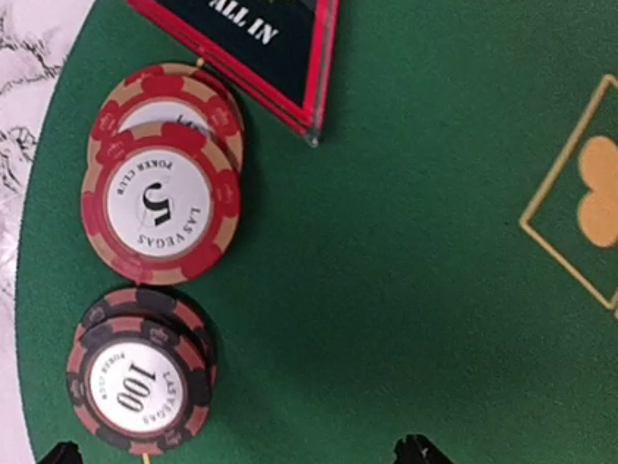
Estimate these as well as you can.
Depth reading at pixel (x=429, y=452), in inches? Return JSON. -> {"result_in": 3.5}
So how far away from us is pixel (x=325, y=216) in this picture, in inches? Return JSON. -> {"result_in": 5.1}
Give an estimate of the distance between pixel (x=131, y=49) and pixel (x=222, y=309). Report lengths in inches. Return JSON. -> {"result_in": 2.9}
Guess how far pixel (x=301, y=62) is from the lens. Report lengths in inches. Return JSON. -> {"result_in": 4.8}
